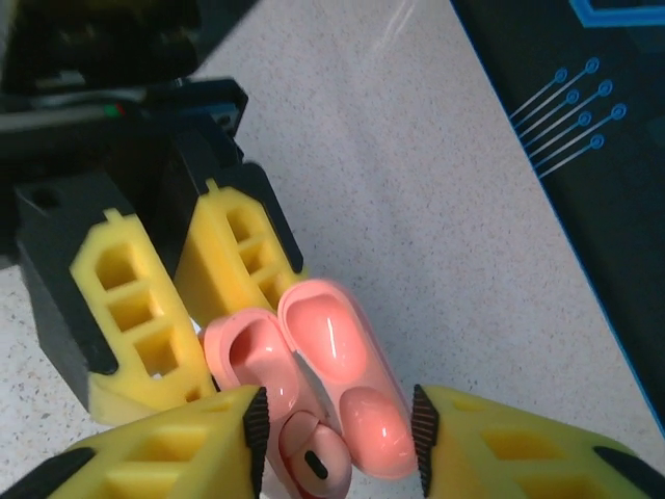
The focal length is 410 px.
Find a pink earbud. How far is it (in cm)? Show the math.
Location: (319, 465)
Edges: (294, 480), (339, 435)
Apparent size = √((339 − 294)² + (480 − 435)²) = 64 px
Physical size ≈ 1.6 cm
Depth = focal length × physical size ÷ apparent size = 410 × 1.6 ÷ 64 = 10.2 cm
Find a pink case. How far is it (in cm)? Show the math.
Location: (319, 322)
Edges: (274, 314), (351, 475)
Apparent size = √((351 − 274)² + (475 − 314)²) = 178 px
Physical size ≈ 4.7 cm
Depth = focal length × physical size ÷ apparent size = 410 × 4.7 ÷ 178 = 10.8 cm
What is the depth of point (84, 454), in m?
0.061
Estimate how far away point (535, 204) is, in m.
0.588
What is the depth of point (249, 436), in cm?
7.7
